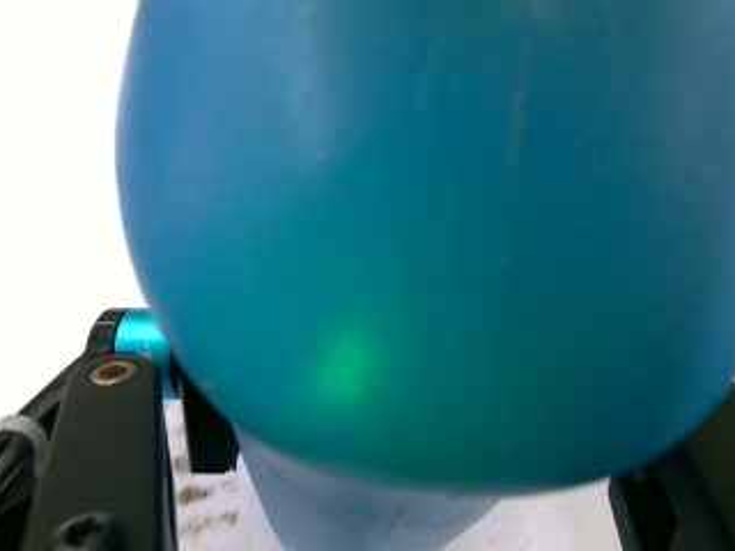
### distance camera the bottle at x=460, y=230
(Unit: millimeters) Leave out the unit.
48

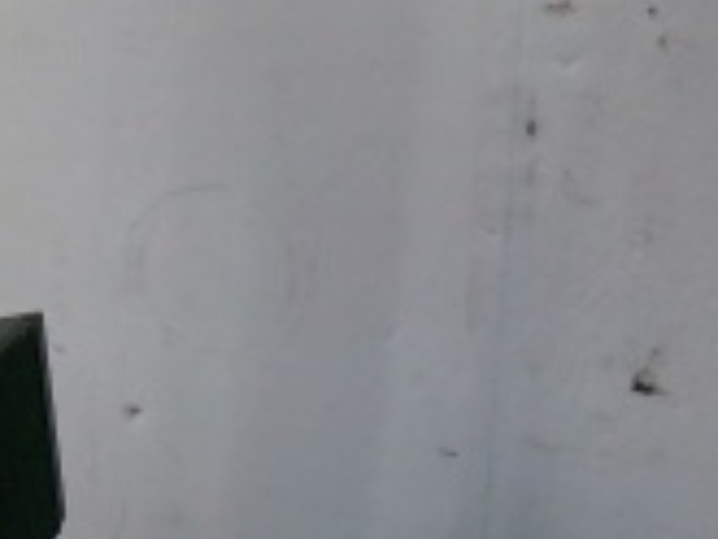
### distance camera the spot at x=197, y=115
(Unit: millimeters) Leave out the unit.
281

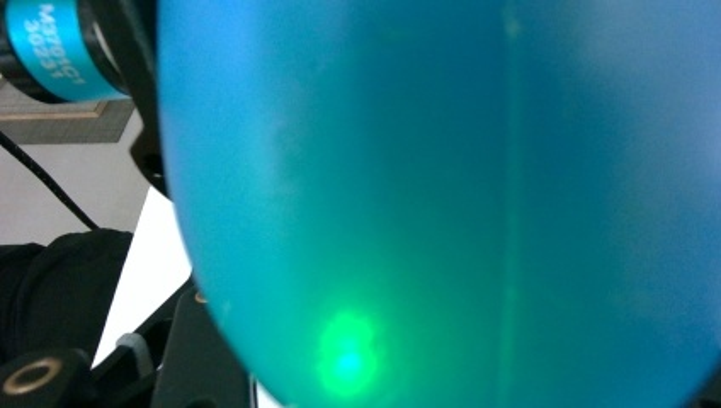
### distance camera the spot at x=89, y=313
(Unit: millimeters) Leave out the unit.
346

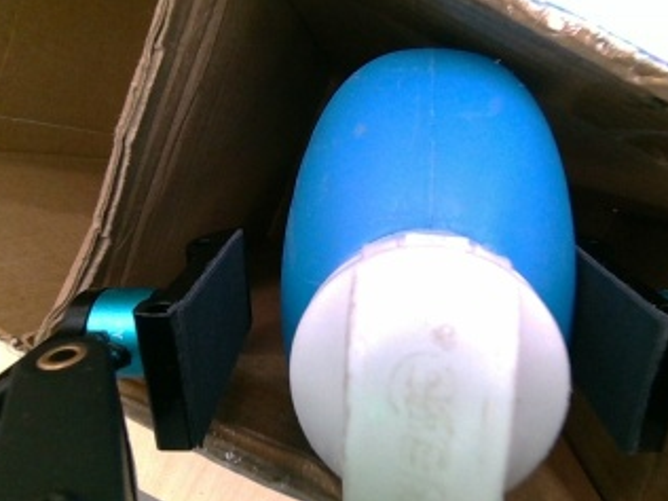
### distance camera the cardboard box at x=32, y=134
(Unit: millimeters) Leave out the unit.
197

